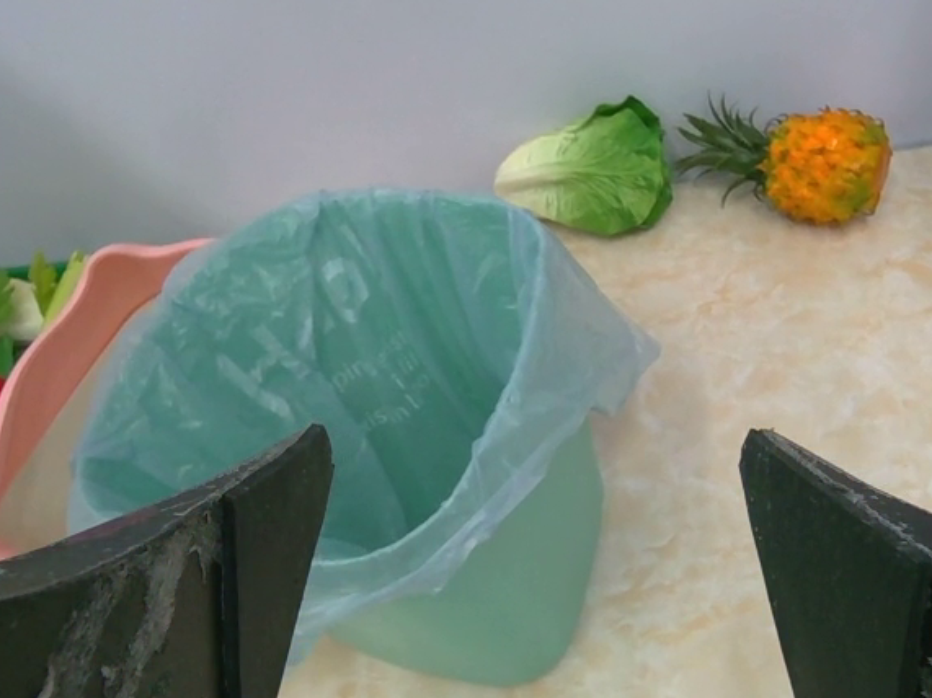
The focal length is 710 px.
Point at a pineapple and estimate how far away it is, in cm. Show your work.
Location: (810, 159)
Edge pixels: (692, 154), (887, 172)
Span in the image = √((887 − 692)² + (172 − 154)²) = 196 px
Real span ≈ 17.9 cm
Depth = focal length × real span / span in the image = 710 × 17.9 / 196 = 64.8 cm
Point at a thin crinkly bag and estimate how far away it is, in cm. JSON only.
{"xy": [392, 317], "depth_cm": 44.1}
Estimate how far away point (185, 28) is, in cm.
65.9
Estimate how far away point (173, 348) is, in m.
0.369
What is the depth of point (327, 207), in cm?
40.3
